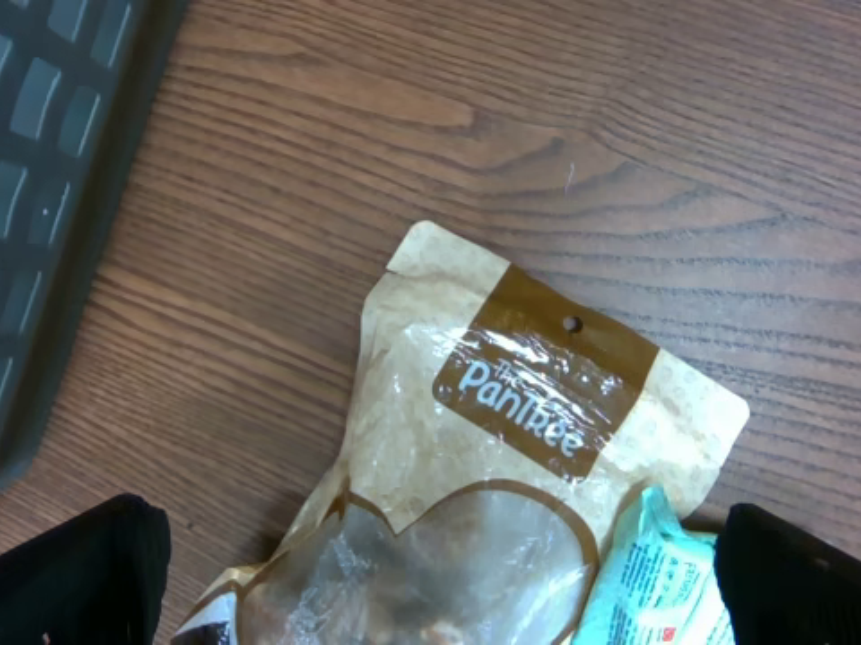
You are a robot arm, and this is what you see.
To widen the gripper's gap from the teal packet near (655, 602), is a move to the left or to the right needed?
left
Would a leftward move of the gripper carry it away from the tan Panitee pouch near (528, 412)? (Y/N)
Y
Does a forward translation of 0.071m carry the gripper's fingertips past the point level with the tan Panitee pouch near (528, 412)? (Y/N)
N
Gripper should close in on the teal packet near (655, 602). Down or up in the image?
down
